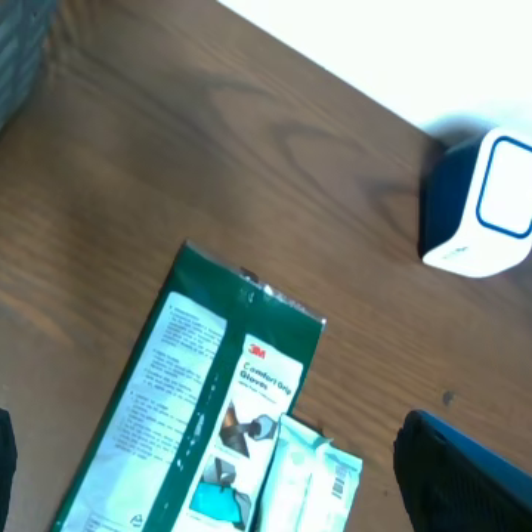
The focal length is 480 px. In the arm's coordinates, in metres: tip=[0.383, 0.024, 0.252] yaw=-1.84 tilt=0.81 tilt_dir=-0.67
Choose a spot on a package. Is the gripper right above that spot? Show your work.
Package: at (176, 460)
Going straight down, the gripper lands at: (55, 410)
Gap right in the image ≈ 0.083 m
Gap up in the image ≈ -0.034 m
Image right, in the arm's axes = (cos(yaw), sin(yaw)) = (cos(-1.84), sin(-1.84)) = (-0.266, -0.964)
Image up, in the arm's axes = (-sin(yaw), cos(yaw)) = (0.964, -0.266)
Move = gap right · image right + gap up · image up = 0.083 · (-0.266, -0.964) + (-0.034) · (0.964, -0.266) = (-0.055, -0.071) m
Goal = tip + move = (0.383, 0.024) + (-0.055, -0.071) = (0.328, -0.047) m
Distance to move = √((-0.055)² + (-0.071)²) = 0.090 m
Lined up (within 0.02 m)? 0.090 ≥ 0.02, so no
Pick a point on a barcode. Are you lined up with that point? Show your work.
Barcode: at (340, 470)
Going straight down, the gripper lands at: (55, 410)
Gap right in the image ≈ 0.219 m
Gap up in the image ≈ -0.046 m
Image right, in the arm's axes = (cos(yaw), sin(yaw)) = (cos(-1.84), sin(-1.84)) = (-0.266, -0.964)
Image up, in the arm's axes = (-sin(yaw), cos(yaw)) = (0.964, -0.266)
Move = gap right · image right + gap up · image up = 0.219 · (-0.266, -0.964) + (-0.046) · (0.964, -0.266) = (-0.103, -0.199) m
Goal = tip + move = (0.383, 0.024) + (-0.103, -0.199) = (0.280, -0.175) m
Distance to move = √((-0.103)² + (-0.199)²) = 0.224 m
Lined up (within 0.02 m)? 0.224 ≥ 0.02, so no
